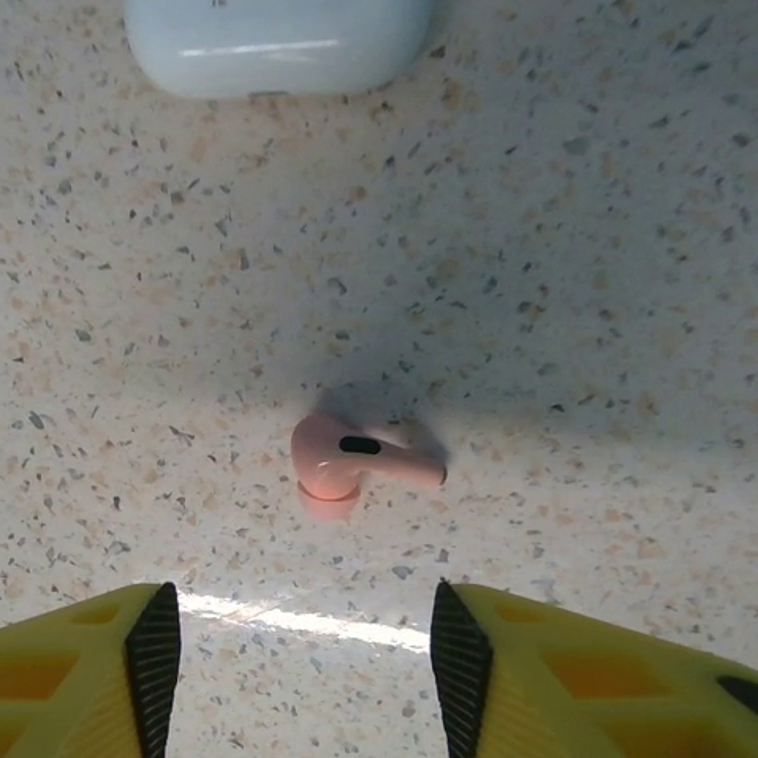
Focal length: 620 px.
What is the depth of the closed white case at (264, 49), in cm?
11.8
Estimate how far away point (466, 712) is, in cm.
7.8
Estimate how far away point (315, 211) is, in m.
0.13
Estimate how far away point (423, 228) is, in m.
0.13
